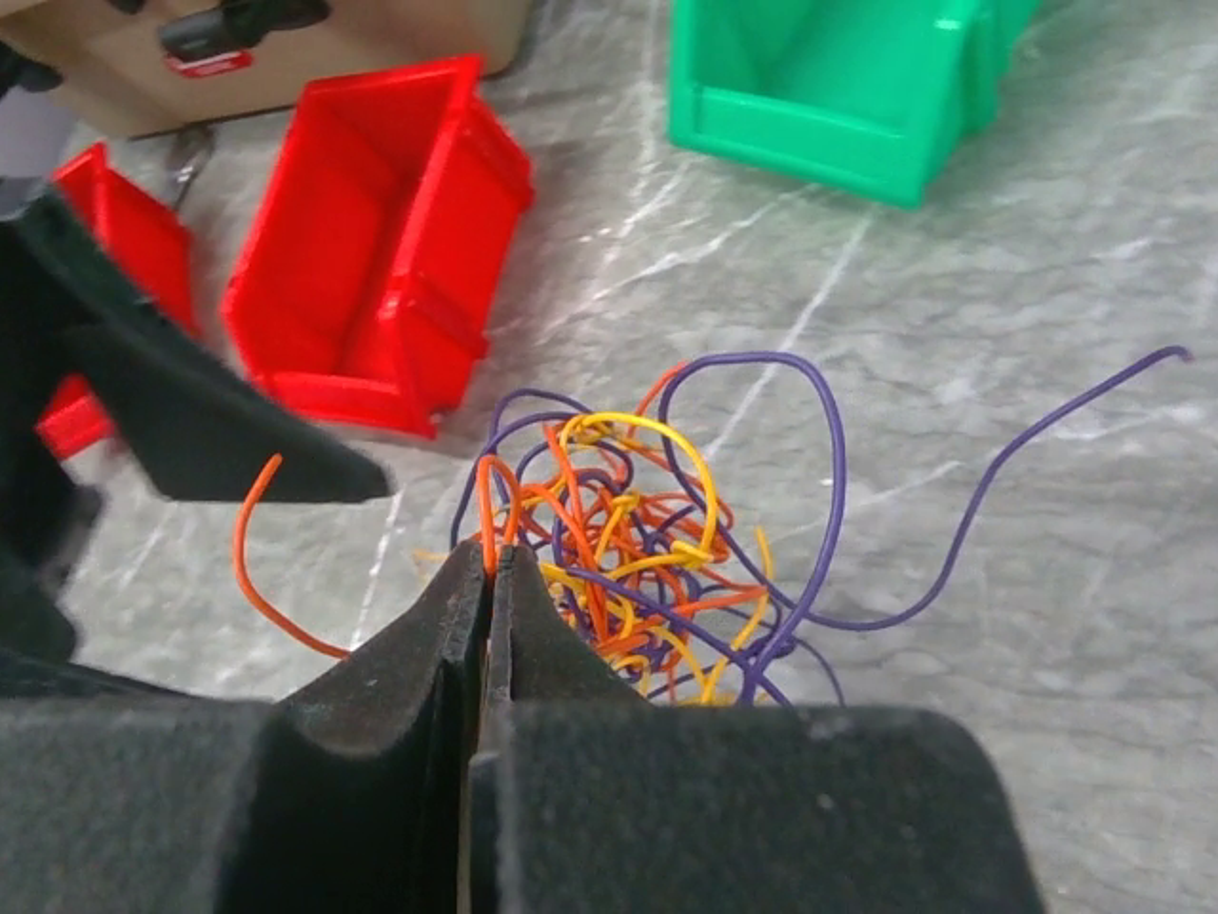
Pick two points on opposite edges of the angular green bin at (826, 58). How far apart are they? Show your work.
Actual size ≈ 13.2 cm
Edges: (668, 103), (996, 103)
Size in pixels = 996 − 668 = 328 px
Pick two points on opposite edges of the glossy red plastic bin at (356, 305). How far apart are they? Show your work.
Actual size ≈ 13.1 cm
Edges: (269, 190), (498, 278)
Size in pixels = √((498 − 269)² + (278 − 190)²) = 245 px
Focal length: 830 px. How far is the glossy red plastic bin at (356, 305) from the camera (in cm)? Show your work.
Depth = focal length × actual size ÷ size in pixels = 830 × 13.1 ÷ 245 = 44.4 cm
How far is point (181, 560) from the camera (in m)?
0.501
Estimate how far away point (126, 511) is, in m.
0.542
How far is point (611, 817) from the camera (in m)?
0.030
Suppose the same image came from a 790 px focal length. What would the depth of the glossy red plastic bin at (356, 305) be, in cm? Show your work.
Depth = focal length × actual size ÷ size in pixels = 790 × 13.1 ÷ 245 = 42.2 cm
